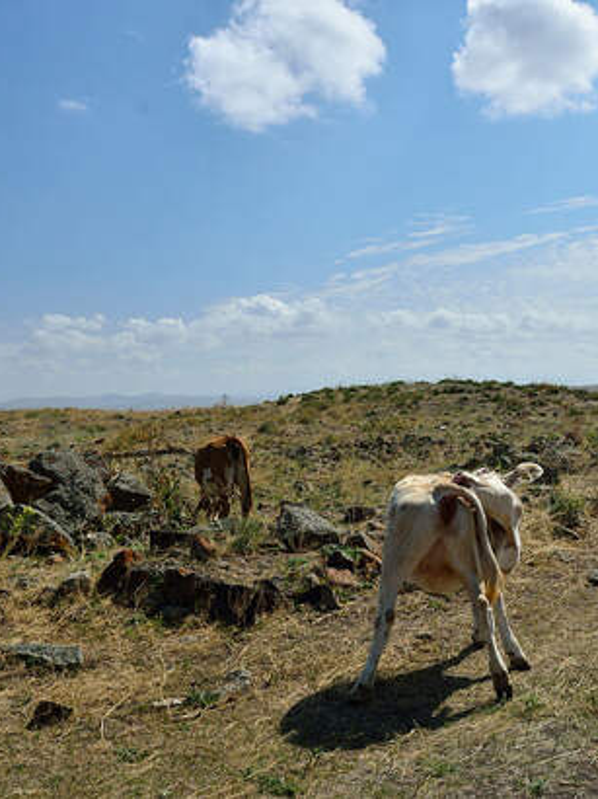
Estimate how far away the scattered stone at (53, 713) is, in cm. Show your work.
Opposite edges: (27, 719), (74, 709)
True size ≈ 30.1 cm
Size in pixels = √((74 - 27)² + (719 - 709)²) = 48 px
Focal length ≈ 740 px
Depth = focal length × true size / size in pixels = 740 × 30.1 / 48 = 464.0 cm
